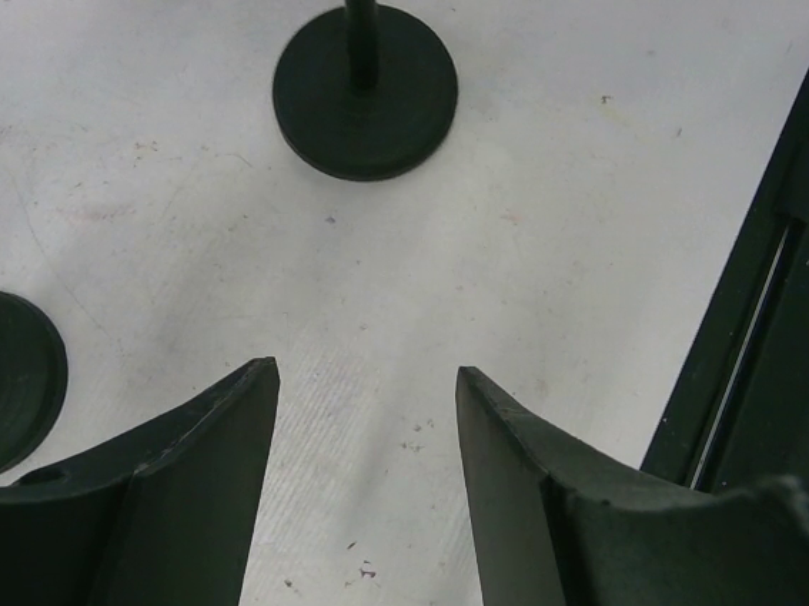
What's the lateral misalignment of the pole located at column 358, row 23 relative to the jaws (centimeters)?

left 1.0 centimeters

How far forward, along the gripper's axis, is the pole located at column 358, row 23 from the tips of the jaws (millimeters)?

roughly 211 millimeters

